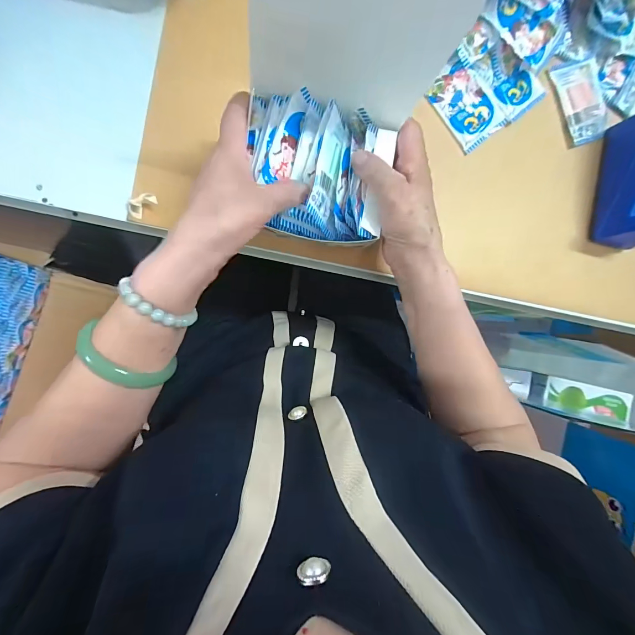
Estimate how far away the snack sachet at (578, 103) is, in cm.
40.8
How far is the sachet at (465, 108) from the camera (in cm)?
38.0
